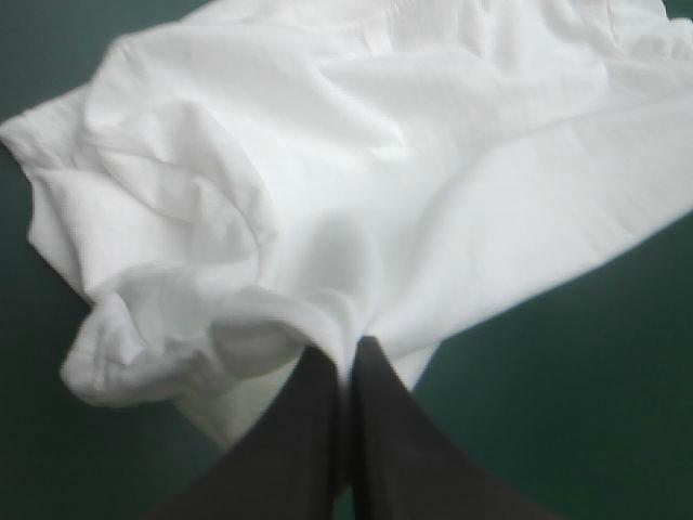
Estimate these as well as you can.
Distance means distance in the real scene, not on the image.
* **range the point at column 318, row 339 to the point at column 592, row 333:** 31 centimetres
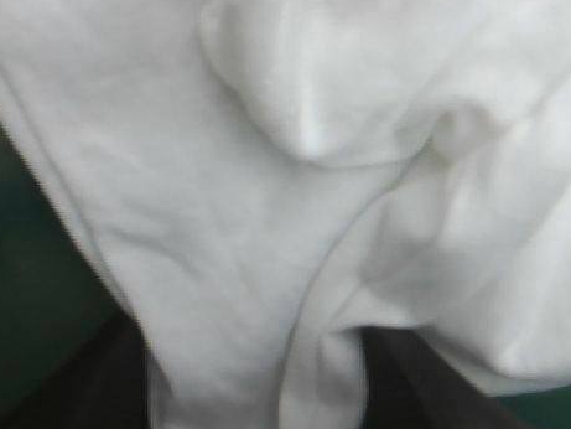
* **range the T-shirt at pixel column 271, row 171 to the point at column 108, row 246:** 3 centimetres
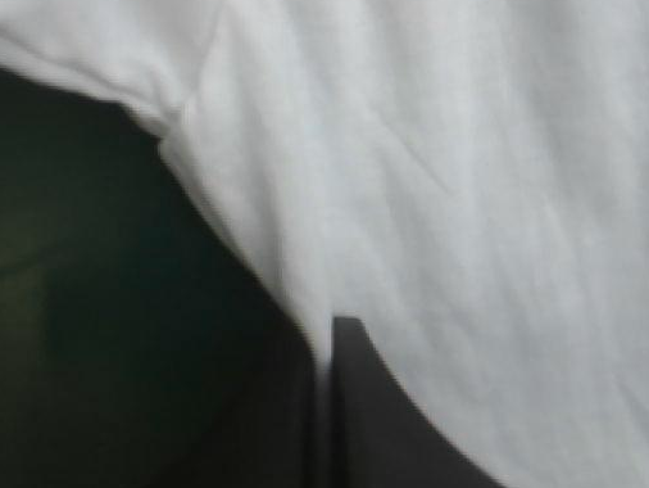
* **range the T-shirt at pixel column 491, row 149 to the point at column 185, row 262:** 6 centimetres
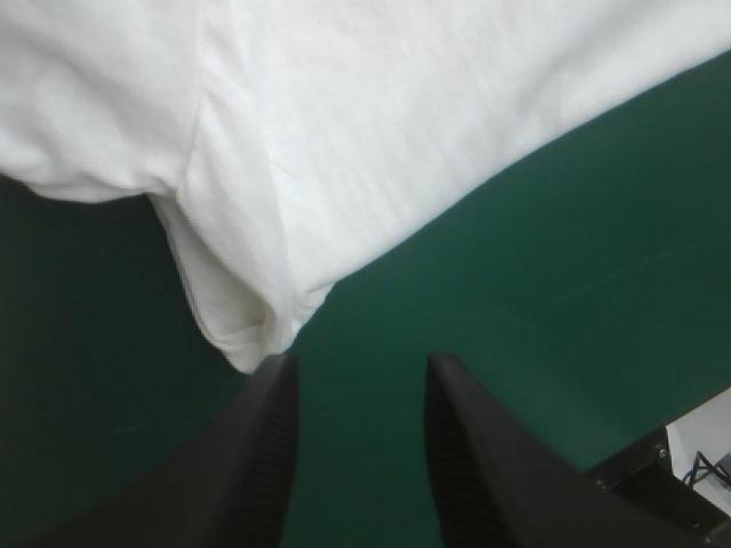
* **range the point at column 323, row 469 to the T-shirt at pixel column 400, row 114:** 14 centimetres
